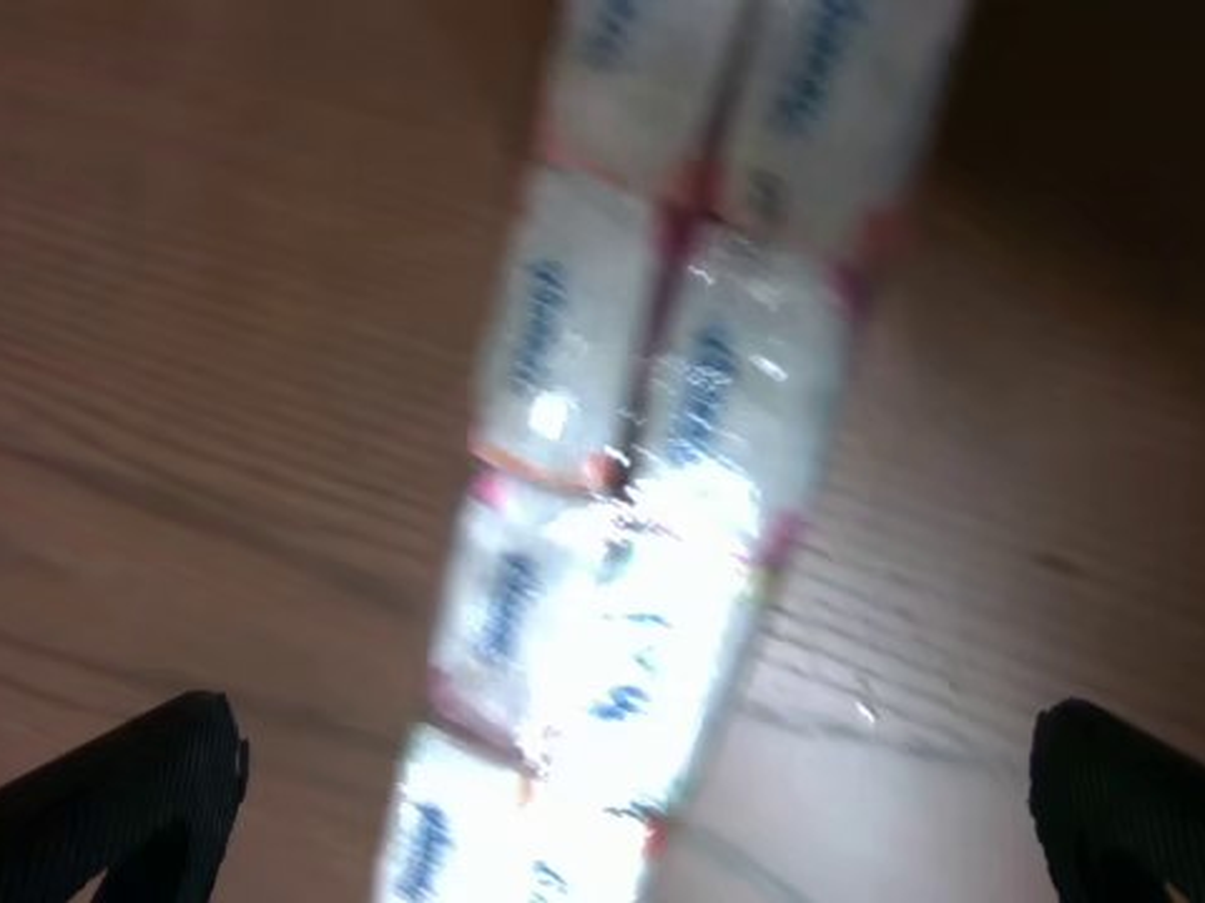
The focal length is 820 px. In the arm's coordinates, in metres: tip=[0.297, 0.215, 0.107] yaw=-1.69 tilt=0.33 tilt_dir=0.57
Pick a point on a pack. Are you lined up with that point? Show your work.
Pack: pixel (653, 477)
Where the gripper would land: (694, 579)
Gap right in the image ≈ -0.007 m
Gap up in the image ≈ 0.018 m
Image right, in the arm's axes = (cos(yaw), sin(yaw)) = (cos(-1.69), sin(-1.69)) = (-0.119, -0.993)
Image up, in the arm's axes = (-sin(yaw), cos(yaw)) = (0.993, -0.119)
Move = gap right × image right + gap up × image up = -0.007 × (-0.119, -0.993) + 0.018 × (0.993, -0.119) = (0.019, 0.005) m
Goal = tip + move = (0.297, 0.215) + (0.019, 0.005) = (0.316, 0.220) m
Distance to move = √(0.019² + 0.005²) = 0.01965 m
Lined up (within 0.02 m)? 0.01965 < 0.02, so yes
